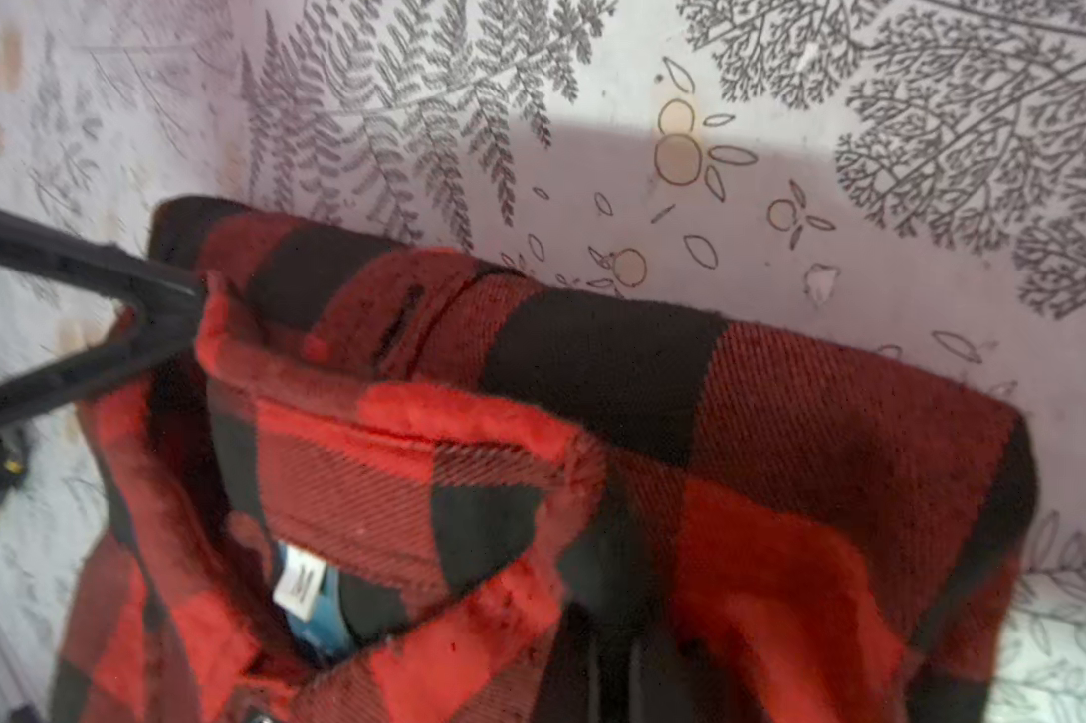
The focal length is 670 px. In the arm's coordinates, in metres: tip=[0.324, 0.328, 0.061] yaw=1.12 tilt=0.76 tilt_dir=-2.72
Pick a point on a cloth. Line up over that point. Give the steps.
Cloth: pixel (525, 451)
Spot straight below the gripper: (669, 600)
Gap right in the image ≈ -0.014 m
Gap up in the image ≈ 0.024 m
Image right, in the arm's axes = (cos(yaw), sin(yaw)) = (cos(1.12), sin(1.12)) = (0.436, 0.900)
Image up, in the arm's axes = (-sin(yaw), cos(yaw)) = (-0.900, 0.436)
Move = gap right × image right + gap up × image up = -0.014 × (0.436, 0.900) + 0.024 × (-0.900, 0.436) = (-0.028, -0.002) m
Goal = tip + move = (0.324, 0.328) + (-0.028, -0.002) = (0.296, 0.326) m
Distance to move = √((-0.028)² + (-0.002)²) = 0.028 m
Lined up before moving (within 0.02 m)? 0.028 ≥ 0.02, so no
